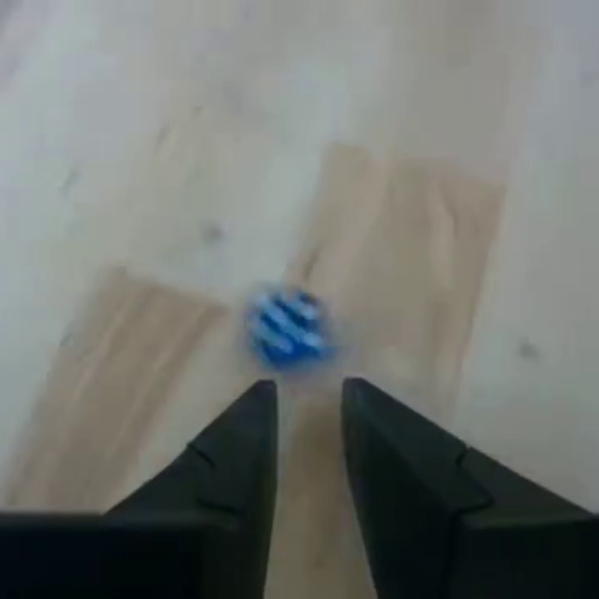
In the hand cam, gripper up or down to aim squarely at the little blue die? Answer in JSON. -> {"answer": "up"}
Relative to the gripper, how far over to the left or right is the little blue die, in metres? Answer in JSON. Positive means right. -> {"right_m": -0.004}
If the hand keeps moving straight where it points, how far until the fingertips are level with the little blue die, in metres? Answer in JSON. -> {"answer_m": 0.007}
